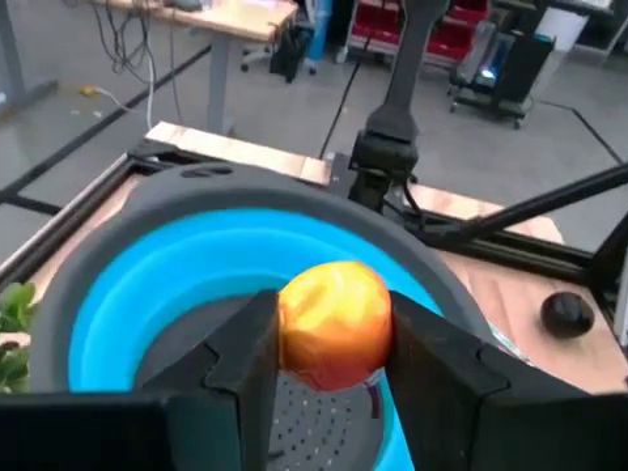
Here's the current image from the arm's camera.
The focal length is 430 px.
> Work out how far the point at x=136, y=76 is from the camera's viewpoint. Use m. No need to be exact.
2.8
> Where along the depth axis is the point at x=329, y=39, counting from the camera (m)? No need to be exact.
4.0
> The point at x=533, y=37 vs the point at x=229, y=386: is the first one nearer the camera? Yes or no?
No.
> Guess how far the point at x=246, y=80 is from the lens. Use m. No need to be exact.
3.3
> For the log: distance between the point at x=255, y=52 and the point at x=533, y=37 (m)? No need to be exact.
2.2
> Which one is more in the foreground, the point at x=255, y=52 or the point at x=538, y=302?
point at x=538, y=302
